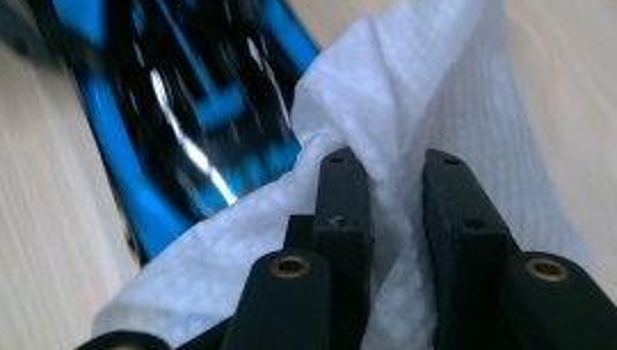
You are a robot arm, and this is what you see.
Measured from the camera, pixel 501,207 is 0.11 m away.
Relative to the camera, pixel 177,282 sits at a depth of 0.09 m.
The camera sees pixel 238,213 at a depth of 0.10 m.
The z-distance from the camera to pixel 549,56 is 0.15 m.
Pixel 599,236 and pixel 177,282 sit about 0.11 m from each other.
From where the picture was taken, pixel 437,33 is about 0.12 m away.
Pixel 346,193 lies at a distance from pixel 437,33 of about 0.06 m.
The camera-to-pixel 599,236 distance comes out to 0.13 m.
